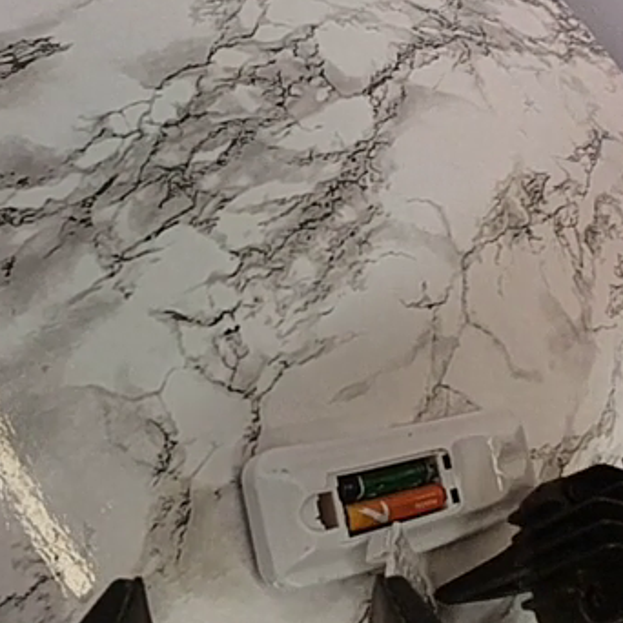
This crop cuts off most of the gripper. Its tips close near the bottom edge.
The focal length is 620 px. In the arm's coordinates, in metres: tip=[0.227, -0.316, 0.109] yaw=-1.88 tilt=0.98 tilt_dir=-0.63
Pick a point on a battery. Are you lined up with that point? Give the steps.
Battery: pixel (410, 503)
Where the gripper would land, going straight down: (126, 595)
Offset right in the picture ≈ 0.096 m
Offset up in the picture ≈ 0.032 m
Picture right, in the arm's axes = (cos(yaw), sin(yaw)) = (cos(-1.88), sin(-1.88)) = (-0.304, -0.953)
Picture up, in the arm's axes = (-sin(yaw), cos(yaw)) = (0.953, -0.304)
Move = offset right × picture right + offset up × picture up = 0.096 × (-0.304, -0.953) + 0.032 × (0.953, -0.304) = (0.001, -0.101) m
Target = tip + move = (0.227, -0.316) + (0.001, -0.101) = (0.228, -0.417) m
Length of the move = √(0.001² + (-0.101)²) = 0.101 m
Lined up (within 0.02 m)? 0.101 ≥ 0.02, so no
